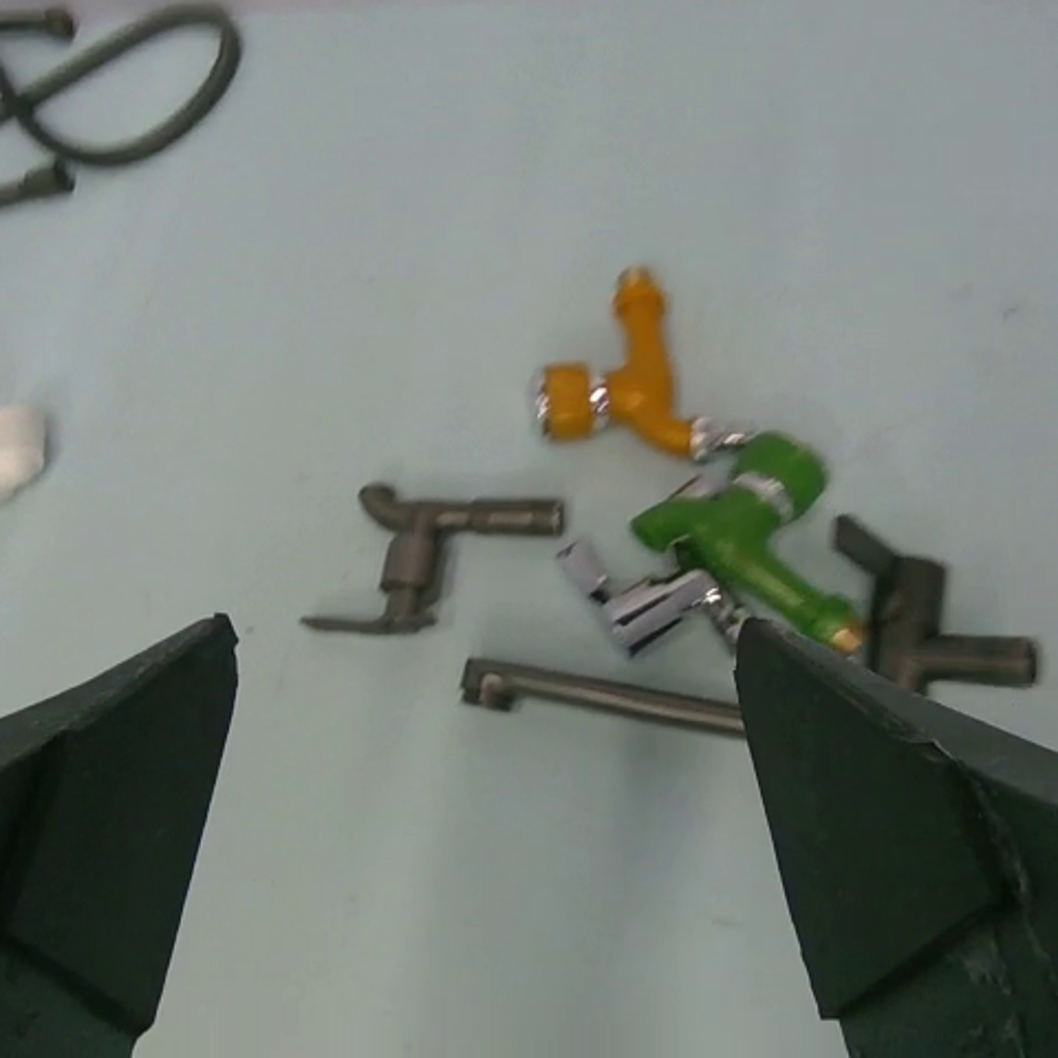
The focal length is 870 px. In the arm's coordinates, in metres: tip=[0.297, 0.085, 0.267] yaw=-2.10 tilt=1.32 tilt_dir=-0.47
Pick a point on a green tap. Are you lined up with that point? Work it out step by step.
Green tap: at (719, 534)
Spot straight below the gripper: (638, 802)
Gap right in the image ≈ 0.047 m
Gap up in the image ≈ 0.103 m
Image right, in the arm's axes = (cos(yaw), sin(yaw)) = (cos(-2.10), sin(-2.10)) = (-0.505, -0.863)
Image up, in the arm's axes = (-sin(yaw), cos(yaw)) = (0.863, -0.505)
Move = gap right × image right + gap up × image up = 0.047 × (-0.505, -0.863) + 0.103 × (0.863, -0.505) = (0.065, -0.093) m
Goal = tip + move = (0.297, 0.085) + (0.065, -0.093) = (0.362, -0.008) m
Length of the move = √(0.065² + (-0.093)²) = 0.113 m
Lined up (within 0.02 m)? 0.113 ≥ 0.02, so no
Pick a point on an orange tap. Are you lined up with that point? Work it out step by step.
Orange tap: at (578, 402)
Spot straight below the gripper: (638, 802)
Gap right in the image ≈ -0.011 m
Gap up in the image ≈ 0.179 m
Image right, in the arm's axes = (cos(yaw), sin(yaw)) = (cos(-2.10), sin(-2.10)) = (-0.505, -0.863)
Image up, in the arm's axes = (-sin(yaw), cos(yaw)) = (0.863, -0.505)
Move = gap right × image right + gap up × image up = -0.011 × (-0.505, -0.863) + 0.179 × (0.863, -0.505) = (0.160, -0.081) m
Goal = tip + move = (0.297, 0.085) + (0.160, -0.081) = (0.457, 0.004) m
Length of the move = √(0.160² + (-0.081)²) = 0.179 m
Lined up (within 0.02 m)? 0.179 ≥ 0.02, so no
